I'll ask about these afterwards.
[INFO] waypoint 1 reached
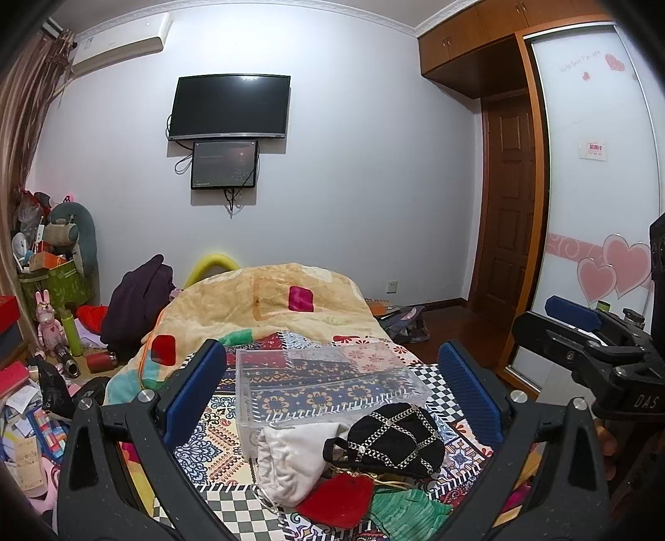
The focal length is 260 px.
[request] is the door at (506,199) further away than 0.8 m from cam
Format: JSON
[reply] {"result": true}
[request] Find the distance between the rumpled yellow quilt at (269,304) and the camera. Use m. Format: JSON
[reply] {"result_m": 0.78}
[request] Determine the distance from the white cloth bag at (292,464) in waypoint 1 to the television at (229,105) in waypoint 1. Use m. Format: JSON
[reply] {"result_m": 1.62}
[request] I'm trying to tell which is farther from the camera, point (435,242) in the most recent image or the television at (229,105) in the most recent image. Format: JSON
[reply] {"result": "point (435,242) in the most recent image"}
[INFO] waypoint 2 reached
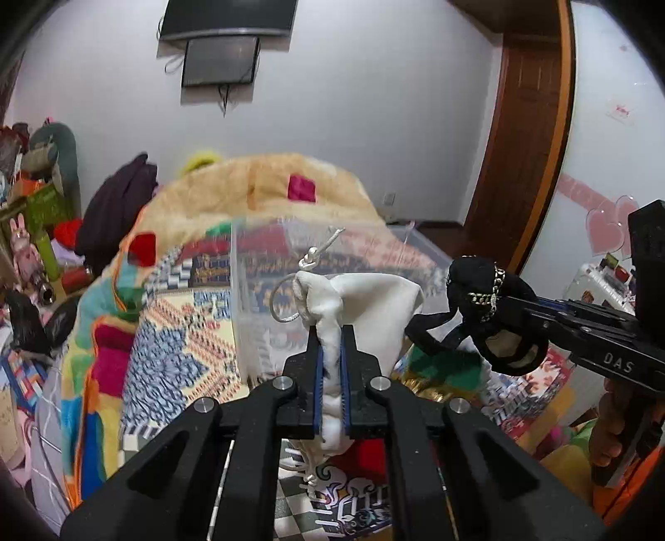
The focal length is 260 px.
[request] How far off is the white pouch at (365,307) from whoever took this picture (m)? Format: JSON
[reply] {"result_m": 0.13}
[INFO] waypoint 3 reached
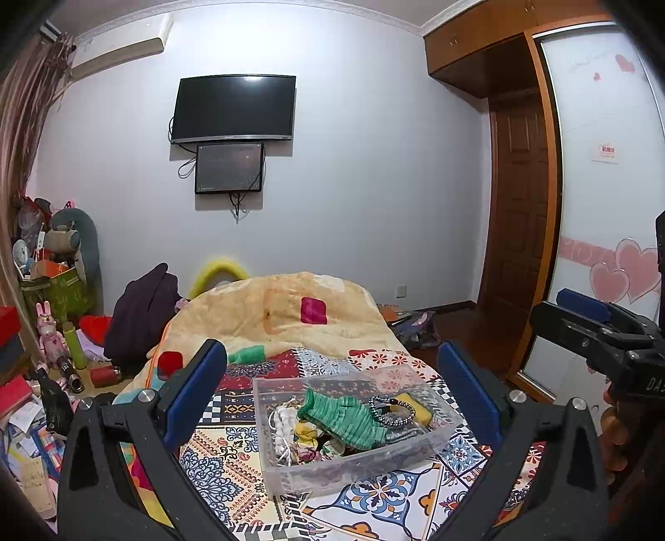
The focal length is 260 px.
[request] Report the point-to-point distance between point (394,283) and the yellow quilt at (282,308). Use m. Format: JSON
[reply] {"result_m": 1.29}
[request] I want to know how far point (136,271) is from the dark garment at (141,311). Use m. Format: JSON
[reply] {"result_m": 0.91}
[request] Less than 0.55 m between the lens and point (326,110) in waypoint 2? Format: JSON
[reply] {"result": false}
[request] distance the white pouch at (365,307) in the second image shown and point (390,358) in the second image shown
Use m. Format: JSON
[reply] {"result_m": 0.03}
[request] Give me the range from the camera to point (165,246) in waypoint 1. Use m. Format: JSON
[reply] {"result_m": 1.35}
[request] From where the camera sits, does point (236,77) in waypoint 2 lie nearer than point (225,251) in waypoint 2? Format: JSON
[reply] {"result": false}
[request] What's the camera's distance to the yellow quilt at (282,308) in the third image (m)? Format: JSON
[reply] {"result_m": 0.76}
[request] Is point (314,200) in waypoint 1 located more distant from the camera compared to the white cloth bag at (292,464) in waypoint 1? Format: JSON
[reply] {"result": true}
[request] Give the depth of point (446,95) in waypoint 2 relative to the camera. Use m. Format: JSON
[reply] {"result_m": 1.46}
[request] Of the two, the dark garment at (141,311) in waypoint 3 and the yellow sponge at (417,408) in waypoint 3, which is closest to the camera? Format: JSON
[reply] {"result": "yellow sponge"}
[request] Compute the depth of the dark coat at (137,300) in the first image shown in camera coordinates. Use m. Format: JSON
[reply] {"result_m": 0.67}
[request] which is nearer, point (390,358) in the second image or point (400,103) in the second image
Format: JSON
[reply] {"result": "point (390,358) in the second image"}
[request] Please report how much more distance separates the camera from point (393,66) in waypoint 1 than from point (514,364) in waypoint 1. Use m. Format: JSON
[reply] {"result_m": 0.37}
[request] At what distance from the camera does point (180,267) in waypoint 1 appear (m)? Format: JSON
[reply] {"result_m": 1.42}
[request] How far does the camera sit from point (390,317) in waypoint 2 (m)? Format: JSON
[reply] {"result_m": 0.14}
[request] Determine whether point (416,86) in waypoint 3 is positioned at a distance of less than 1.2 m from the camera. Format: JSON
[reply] {"result": false}
